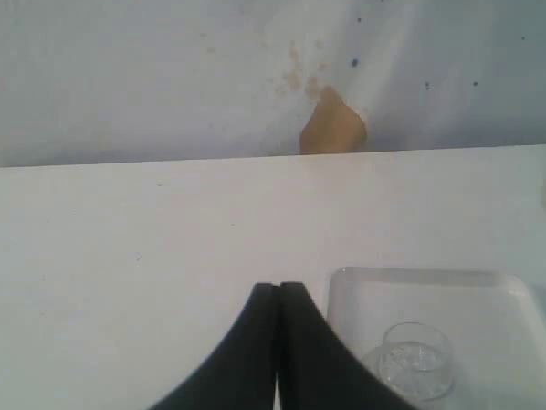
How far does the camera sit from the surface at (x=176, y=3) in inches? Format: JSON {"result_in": 23.2}
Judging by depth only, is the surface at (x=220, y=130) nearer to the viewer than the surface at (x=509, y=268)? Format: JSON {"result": false}
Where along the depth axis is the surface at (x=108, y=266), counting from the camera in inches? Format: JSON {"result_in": 18.8}
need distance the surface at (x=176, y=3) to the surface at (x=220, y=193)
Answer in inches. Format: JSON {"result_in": 10.2}
